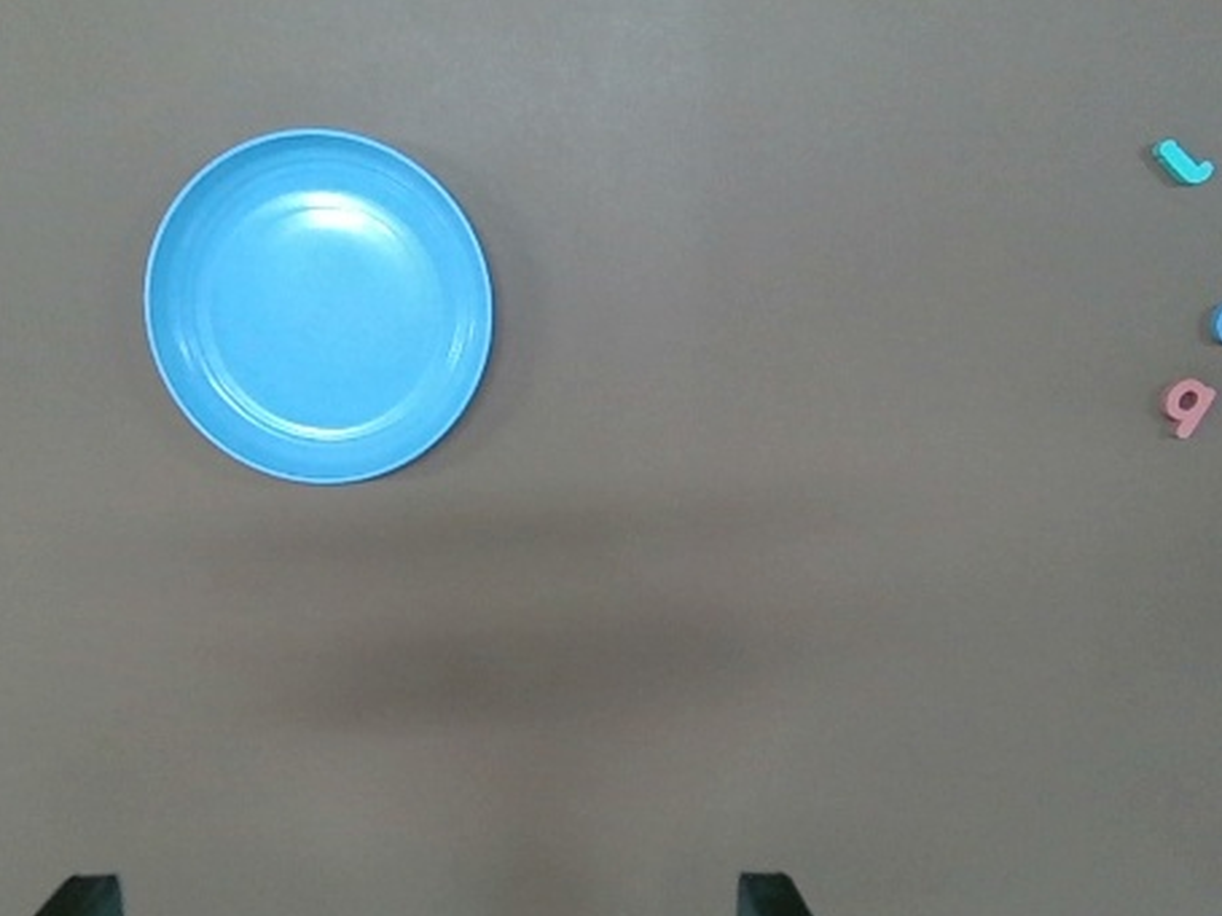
the blue plate broader than 11 cm
Yes or no? -> Yes
Give the depth of the blue plate relative to the camera. Give it in centimeters. -> 60.0 cm
